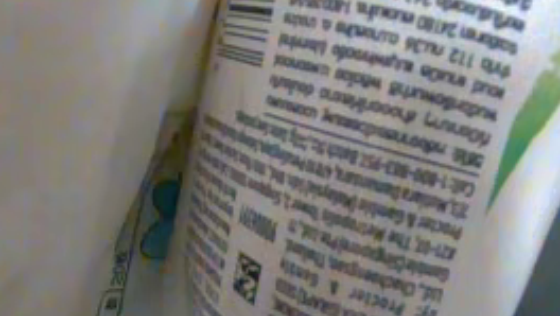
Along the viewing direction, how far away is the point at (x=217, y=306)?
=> About 0.088 meters
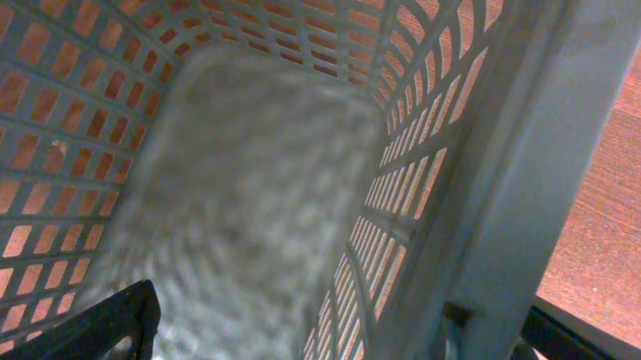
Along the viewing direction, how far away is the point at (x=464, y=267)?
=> About 0.069 meters
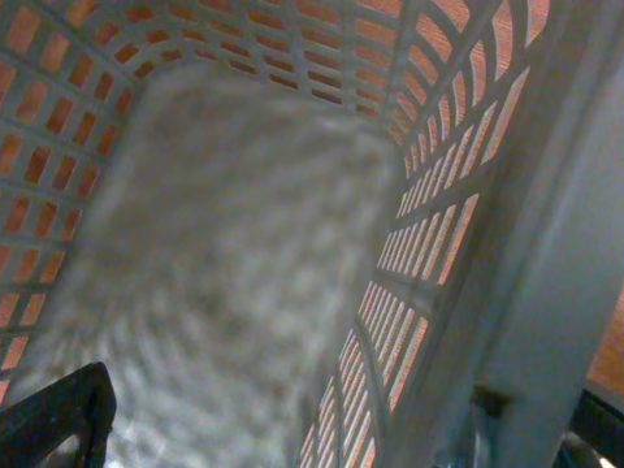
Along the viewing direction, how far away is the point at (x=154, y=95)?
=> About 0.303 meters
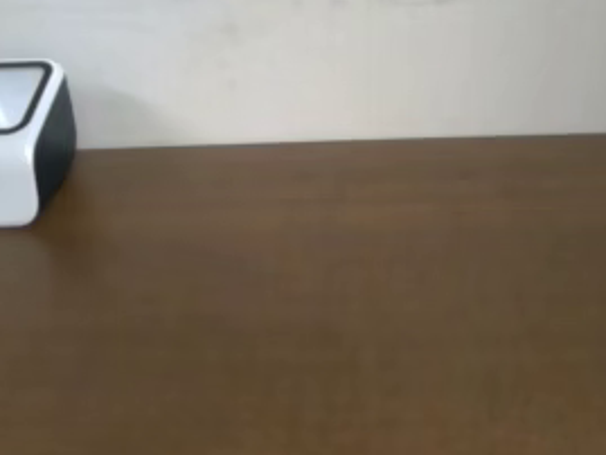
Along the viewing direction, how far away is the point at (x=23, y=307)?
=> About 0.434 meters
